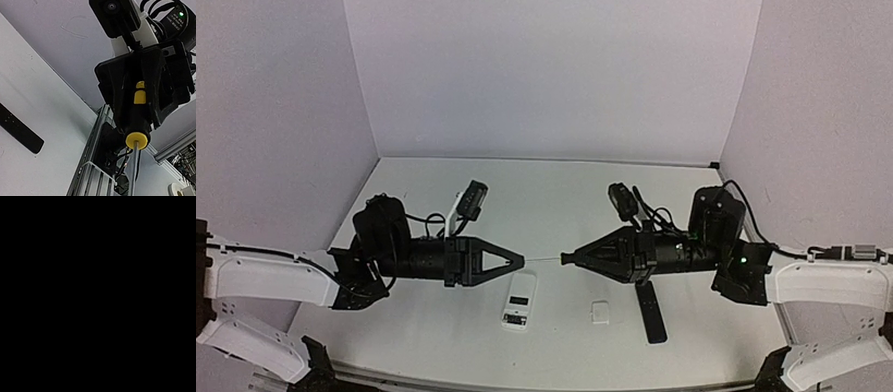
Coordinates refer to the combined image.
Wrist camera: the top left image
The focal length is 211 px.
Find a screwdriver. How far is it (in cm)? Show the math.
Position in the image: (137, 140)
Opposite edges: (126, 144), (147, 145)
Size in pixels = √((147 − 126)² + (145 − 144)²) = 21 px
Actual size ≈ 1.4 cm
Depth = focal length × actual size ÷ size in pixels = 211 × 1.4 ÷ 21 = 14.1 cm
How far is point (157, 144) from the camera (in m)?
0.826
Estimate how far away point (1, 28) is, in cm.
54.7
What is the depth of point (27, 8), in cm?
62.2
